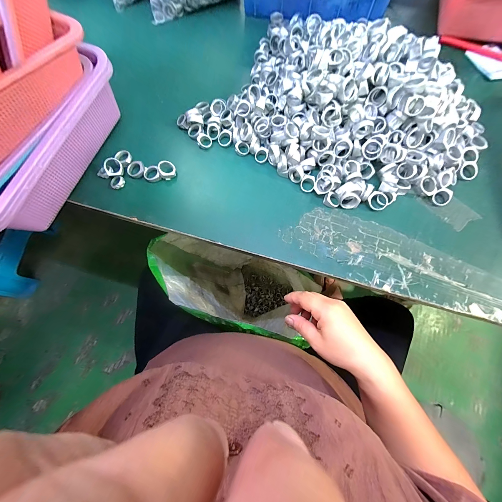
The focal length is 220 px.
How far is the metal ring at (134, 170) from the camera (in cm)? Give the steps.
Opposite edges: (126, 169), (144, 169)
True size ≈ 3.0 cm
Apparent size = 144 - 126 = 18 px
Depth = focal length * true size / apparent size = 220 * 3.0 / 18 = 36.7 cm
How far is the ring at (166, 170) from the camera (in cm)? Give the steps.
Opposite edges: (166, 160), (166, 180)
True size ≈ 3.2 cm
Apparent size = 180 - 160 = 20 px
Depth = focal length * true size / apparent size = 220 * 3.2 / 20 = 35.2 cm
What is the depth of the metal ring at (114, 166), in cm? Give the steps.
Opposite edges: (103, 167), (123, 167)
True size ≈ 3.2 cm
Apparent size = 123 - 103 = 20 px
Depth = focal length * true size / apparent size = 220 * 3.2 / 20 = 35.2 cm
